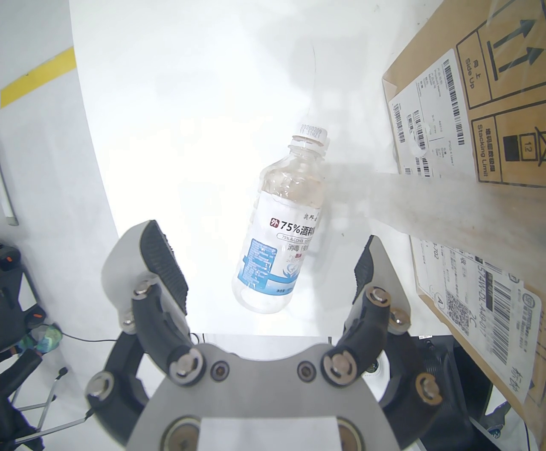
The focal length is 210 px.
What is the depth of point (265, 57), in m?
0.195
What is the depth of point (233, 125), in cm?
21.7
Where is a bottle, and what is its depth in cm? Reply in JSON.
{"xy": [285, 216], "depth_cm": 16.9}
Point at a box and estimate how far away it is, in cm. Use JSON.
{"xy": [465, 89], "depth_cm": 9.3}
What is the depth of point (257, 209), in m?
0.180
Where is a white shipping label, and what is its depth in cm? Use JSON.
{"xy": [467, 303], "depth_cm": 13.7}
